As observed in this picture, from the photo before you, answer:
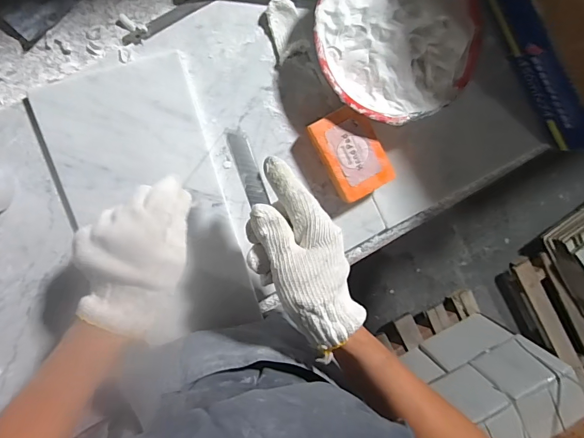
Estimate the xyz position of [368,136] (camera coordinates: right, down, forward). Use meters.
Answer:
(0.079, -0.087, 0.411)

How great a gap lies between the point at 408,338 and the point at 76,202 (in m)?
1.206

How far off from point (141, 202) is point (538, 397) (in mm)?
1052

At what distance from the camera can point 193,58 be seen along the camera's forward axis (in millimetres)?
387

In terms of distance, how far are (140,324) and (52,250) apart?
0.152 metres

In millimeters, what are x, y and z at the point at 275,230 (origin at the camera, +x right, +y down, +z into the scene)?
(-14, 9, 312)

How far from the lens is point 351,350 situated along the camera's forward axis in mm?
311

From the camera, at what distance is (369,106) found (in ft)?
1.300

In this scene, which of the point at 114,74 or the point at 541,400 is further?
the point at 541,400

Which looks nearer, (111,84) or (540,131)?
(111,84)

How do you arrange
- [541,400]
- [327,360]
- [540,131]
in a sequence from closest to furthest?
[327,360] < [540,131] < [541,400]

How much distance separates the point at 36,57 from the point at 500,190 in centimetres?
142.4

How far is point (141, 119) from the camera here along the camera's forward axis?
381 mm

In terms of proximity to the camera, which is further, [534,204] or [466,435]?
[534,204]

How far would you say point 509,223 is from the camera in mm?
1453

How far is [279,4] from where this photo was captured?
387 millimetres

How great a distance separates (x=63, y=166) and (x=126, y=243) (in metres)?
0.141

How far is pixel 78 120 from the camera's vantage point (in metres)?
0.368

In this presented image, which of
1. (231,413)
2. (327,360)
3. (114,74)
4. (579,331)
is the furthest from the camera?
(579,331)

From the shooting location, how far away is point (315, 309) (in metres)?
0.297

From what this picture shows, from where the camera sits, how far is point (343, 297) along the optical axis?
31.5 cm

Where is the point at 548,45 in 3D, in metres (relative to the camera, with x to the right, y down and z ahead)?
(0.257, -0.175, 0.405)

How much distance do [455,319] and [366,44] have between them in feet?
3.856
